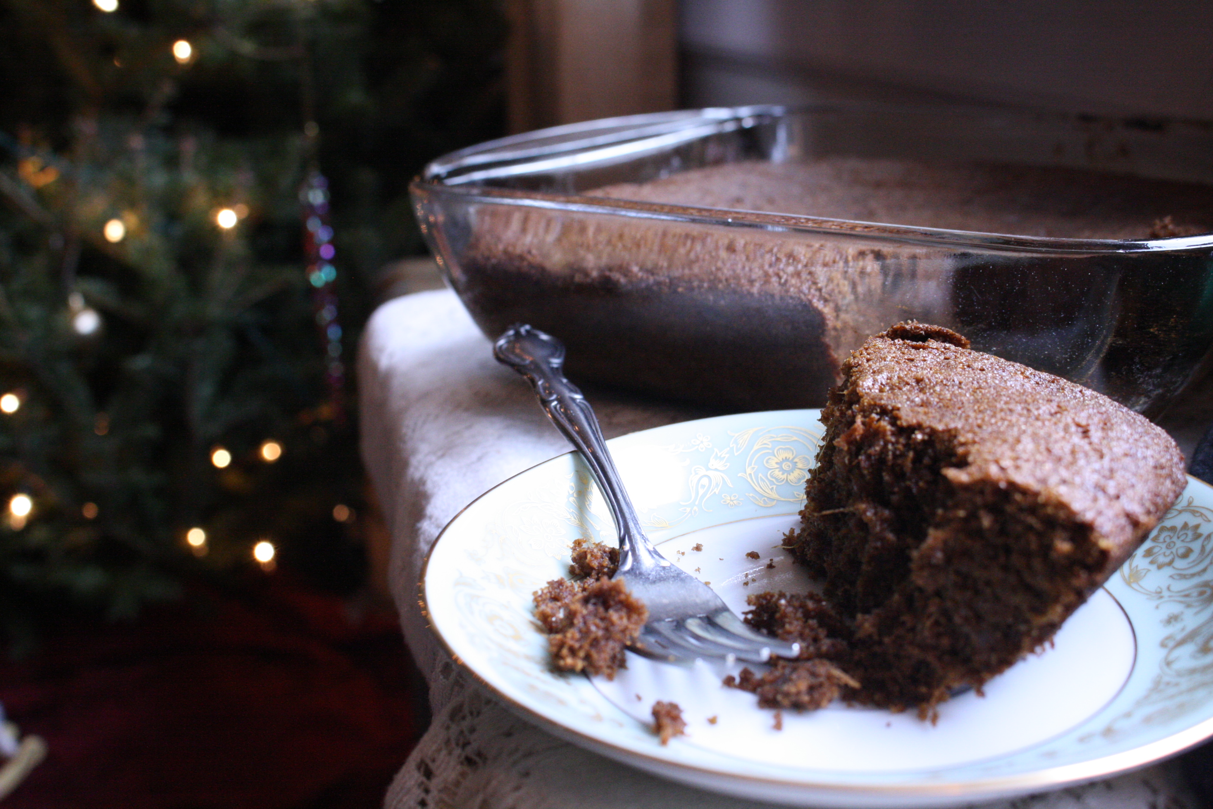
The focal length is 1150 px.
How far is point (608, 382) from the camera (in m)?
0.39
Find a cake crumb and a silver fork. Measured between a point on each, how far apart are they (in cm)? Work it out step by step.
Cake crumb: at (794, 684), depth ≈ 22.4 cm
Silver fork: at (638, 562), depth ≈ 26.5 cm
Offset across the image ≈ 3.5 cm
Depth offset = 26.5 - 22.4 = 4.1 cm
Straight-line distance = √(offset across the image² + depth offset²) = √(3.5² + 4.1²) = 5.4 cm
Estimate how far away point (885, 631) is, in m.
0.24
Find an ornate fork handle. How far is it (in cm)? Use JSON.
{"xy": [575, 429], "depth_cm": 30.4}
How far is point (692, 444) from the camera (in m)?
0.31
